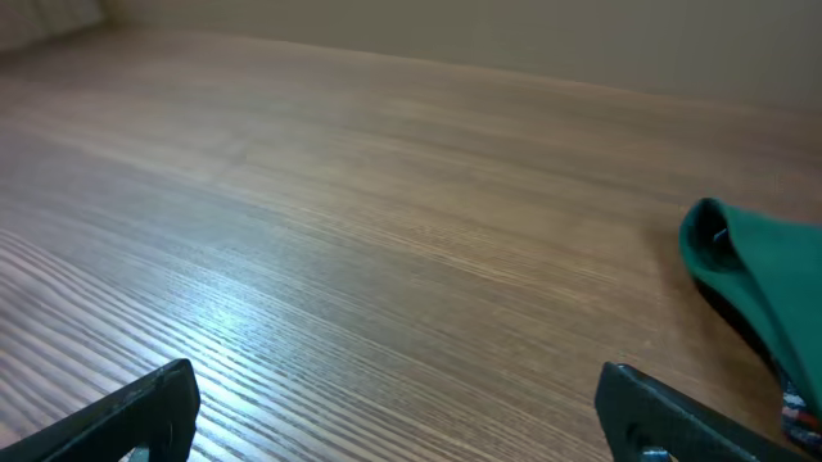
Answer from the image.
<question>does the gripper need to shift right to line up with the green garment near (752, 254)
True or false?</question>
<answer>True.</answer>
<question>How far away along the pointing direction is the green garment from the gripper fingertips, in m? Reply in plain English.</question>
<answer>Around 0.155 meters to go.</answer>
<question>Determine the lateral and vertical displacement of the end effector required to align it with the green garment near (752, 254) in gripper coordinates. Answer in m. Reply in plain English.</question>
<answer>Shift 0.212 meters right and 0.049 meters down.</answer>
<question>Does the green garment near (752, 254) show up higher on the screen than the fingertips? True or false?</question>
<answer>True.</answer>
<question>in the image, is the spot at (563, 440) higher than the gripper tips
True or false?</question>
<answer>False.</answer>
